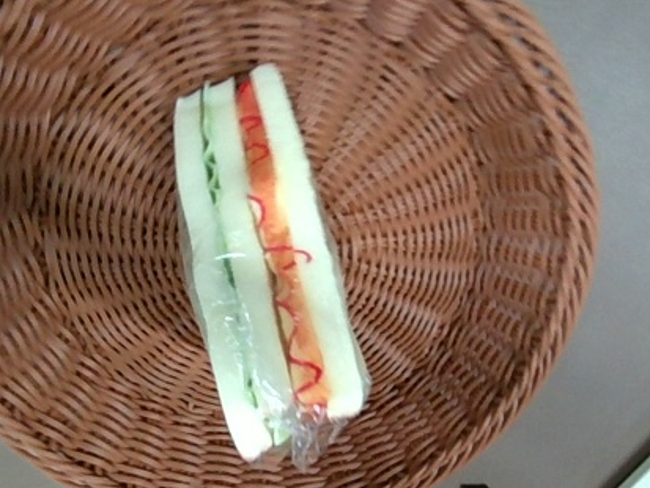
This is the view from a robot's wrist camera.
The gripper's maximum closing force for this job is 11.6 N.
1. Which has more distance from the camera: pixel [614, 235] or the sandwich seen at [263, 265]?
The more distant is pixel [614, 235].
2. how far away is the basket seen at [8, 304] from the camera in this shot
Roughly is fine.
Its depth is about 280 mm.
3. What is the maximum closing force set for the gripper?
The maximum closing force is 11.6 N.
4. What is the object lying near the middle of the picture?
It is a sandwich in clear plastic wrap.
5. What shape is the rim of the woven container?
The rim is rounded, curving like a circle.
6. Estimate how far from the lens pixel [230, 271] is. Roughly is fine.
Maybe 226 mm.
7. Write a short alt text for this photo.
Wrapped sandwich in a brown wicker basket
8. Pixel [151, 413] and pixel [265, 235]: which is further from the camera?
That's pixel [151, 413].
